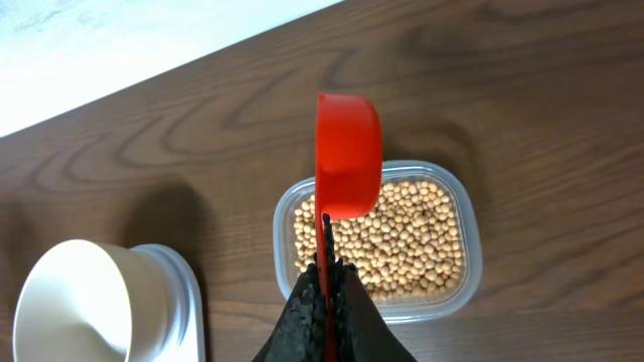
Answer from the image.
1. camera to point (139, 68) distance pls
17.5 in
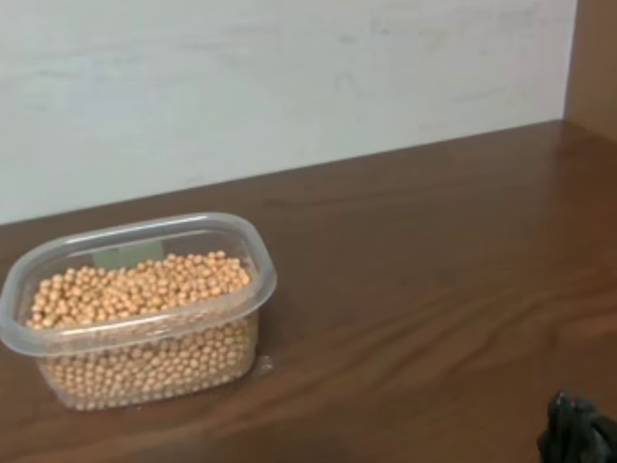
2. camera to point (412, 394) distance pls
13.3 in
